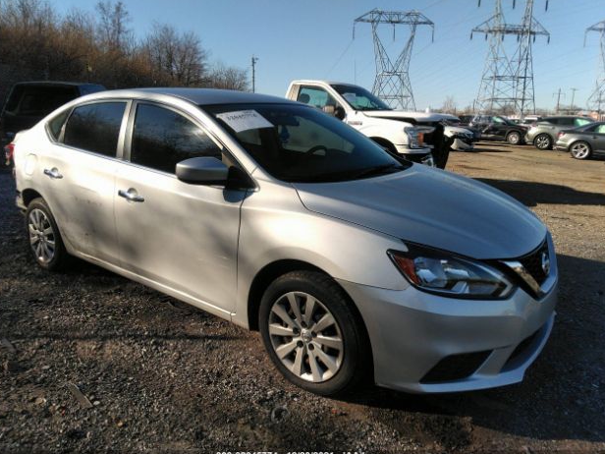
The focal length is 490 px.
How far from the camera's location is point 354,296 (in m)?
2.48

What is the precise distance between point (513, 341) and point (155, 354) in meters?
2.16

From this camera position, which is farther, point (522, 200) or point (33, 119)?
point (33, 119)

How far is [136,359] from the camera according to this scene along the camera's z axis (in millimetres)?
3140

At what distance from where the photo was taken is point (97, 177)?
3.71m

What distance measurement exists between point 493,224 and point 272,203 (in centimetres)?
126

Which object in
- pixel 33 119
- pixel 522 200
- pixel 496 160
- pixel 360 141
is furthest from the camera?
pixel 496 160

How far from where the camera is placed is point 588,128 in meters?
19.6

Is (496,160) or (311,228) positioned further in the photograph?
(496,160)

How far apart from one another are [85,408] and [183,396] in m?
0.51

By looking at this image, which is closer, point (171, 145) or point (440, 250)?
point (440, 250)

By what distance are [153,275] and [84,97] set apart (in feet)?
6.13

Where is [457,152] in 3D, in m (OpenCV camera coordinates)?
(6.33, -3.04, 20.17)

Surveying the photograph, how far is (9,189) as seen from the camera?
26.8 ft

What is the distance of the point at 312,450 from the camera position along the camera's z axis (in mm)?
2393

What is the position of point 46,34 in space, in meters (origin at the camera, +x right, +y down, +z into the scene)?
(-11.72, -8.79, 22.47)

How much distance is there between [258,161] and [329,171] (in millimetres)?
506

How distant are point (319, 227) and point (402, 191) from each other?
2.42 ft

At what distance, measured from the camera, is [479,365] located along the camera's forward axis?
2.46 m

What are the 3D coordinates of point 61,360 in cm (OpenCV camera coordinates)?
(-152, 84, 310)

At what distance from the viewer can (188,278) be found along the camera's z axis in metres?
3.24

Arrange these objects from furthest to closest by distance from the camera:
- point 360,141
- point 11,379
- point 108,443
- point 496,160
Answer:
point 496,160, point 360,141, point 11,379, point 108,443

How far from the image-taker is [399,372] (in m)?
2.46
